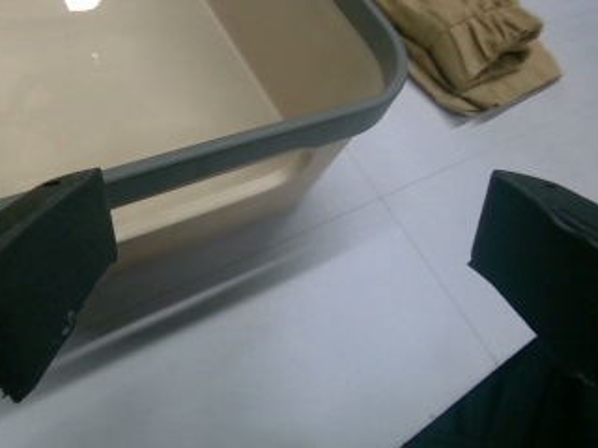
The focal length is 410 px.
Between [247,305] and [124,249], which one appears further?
[247,305]

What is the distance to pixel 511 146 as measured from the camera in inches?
11.94

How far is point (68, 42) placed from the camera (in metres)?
0.221

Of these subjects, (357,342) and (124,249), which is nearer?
(124,249)

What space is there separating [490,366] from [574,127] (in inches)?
8.99

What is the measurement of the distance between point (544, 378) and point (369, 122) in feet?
0.598

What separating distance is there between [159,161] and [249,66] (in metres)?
0.167

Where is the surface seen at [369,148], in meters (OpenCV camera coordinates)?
(0.043, -0.047, 0.258)

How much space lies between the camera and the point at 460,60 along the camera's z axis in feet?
0.955

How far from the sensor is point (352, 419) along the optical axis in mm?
178

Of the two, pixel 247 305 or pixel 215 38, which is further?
pixel 215 38

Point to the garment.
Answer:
(473, 47)

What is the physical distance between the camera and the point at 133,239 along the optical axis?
13.6 cm

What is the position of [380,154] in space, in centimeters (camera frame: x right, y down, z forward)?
(5.0, -4.4, 25.9)

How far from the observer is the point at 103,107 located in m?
0.210

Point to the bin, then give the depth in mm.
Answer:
(148,112), 218 mm

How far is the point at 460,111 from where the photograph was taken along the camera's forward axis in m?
0.295

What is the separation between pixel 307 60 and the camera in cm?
21.0

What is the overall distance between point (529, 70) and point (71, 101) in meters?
0.342
